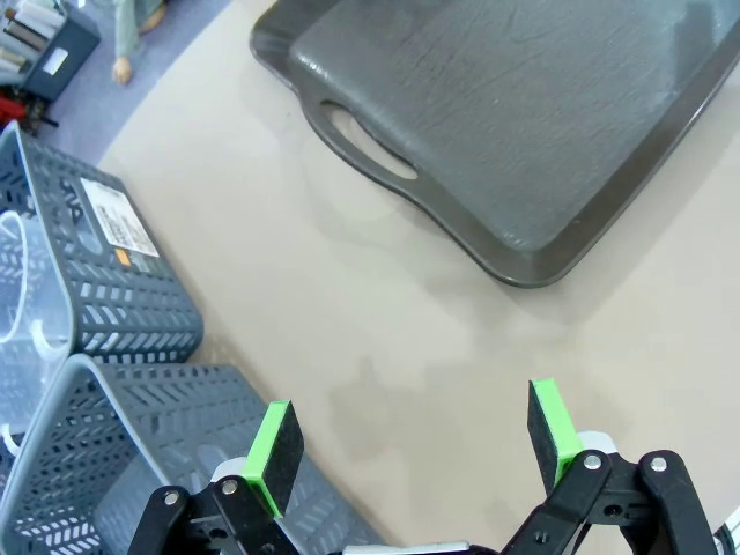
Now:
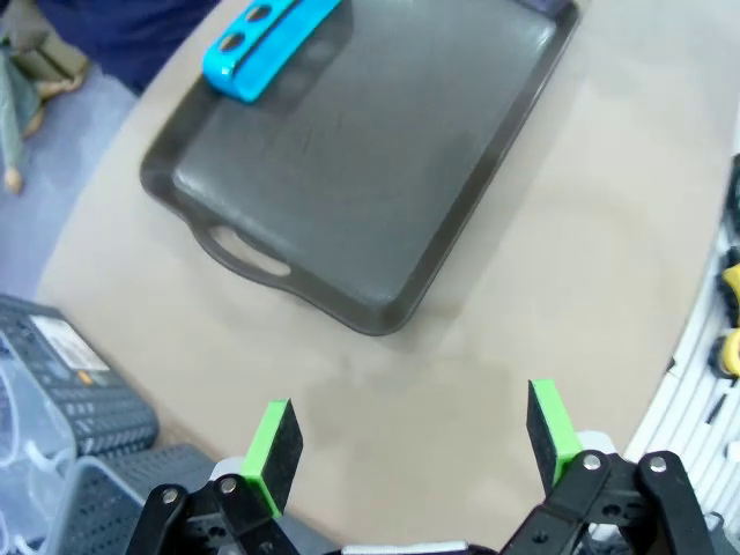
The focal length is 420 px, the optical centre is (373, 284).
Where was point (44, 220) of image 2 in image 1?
hidden
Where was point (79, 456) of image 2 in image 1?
[74, 351]
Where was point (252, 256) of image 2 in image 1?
[370, 151]
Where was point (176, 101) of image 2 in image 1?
out of view
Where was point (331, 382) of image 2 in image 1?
[434, 334]
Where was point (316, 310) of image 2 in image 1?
[437, 237]
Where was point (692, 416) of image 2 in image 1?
out of view
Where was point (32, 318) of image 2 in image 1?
[83, 181]
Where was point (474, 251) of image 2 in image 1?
[650, 214]
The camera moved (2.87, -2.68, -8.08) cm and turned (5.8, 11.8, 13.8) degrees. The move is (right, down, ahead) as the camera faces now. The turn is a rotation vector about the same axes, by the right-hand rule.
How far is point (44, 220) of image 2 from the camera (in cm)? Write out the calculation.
Match in image 1: hidden, so can't triangulate
Estimated depth ≈ 149.1 cm
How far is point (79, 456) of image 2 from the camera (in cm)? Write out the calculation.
Match in image 1: (74, 351)
Lens distortion: too large to triangulate
Estimated depth ≈ 21.9 cm
